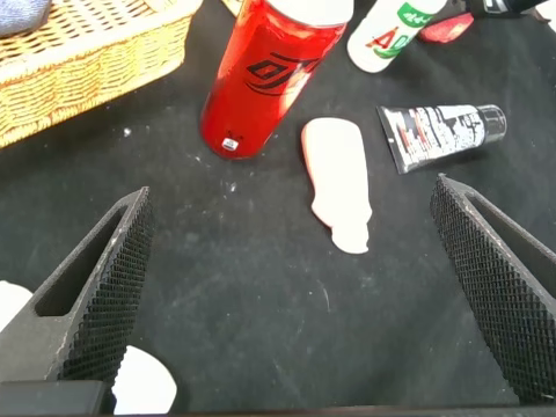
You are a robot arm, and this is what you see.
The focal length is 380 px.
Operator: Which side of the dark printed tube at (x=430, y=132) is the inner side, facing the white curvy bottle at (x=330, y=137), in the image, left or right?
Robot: left
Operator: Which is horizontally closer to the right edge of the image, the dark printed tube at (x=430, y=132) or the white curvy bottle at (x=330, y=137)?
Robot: the dark printed tube
